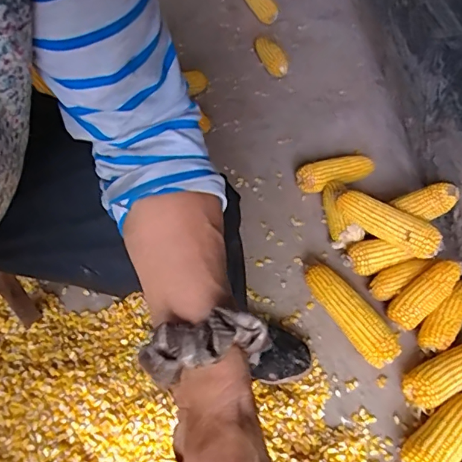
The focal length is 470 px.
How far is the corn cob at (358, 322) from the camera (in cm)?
78.6
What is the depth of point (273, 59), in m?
1.190
